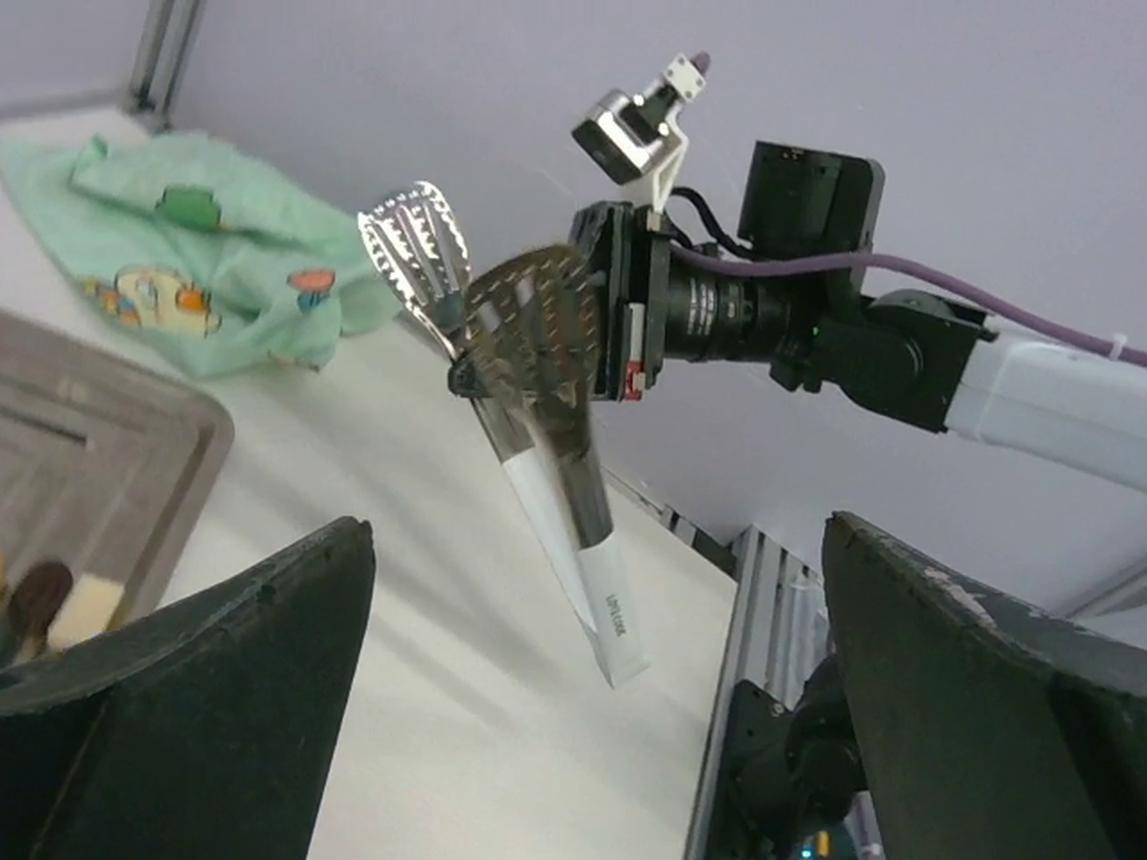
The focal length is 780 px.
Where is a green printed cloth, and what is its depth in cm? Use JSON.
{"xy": [210, 258], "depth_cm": 58.1}
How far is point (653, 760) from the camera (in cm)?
53.1
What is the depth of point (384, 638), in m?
0.474
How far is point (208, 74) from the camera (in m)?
0.720
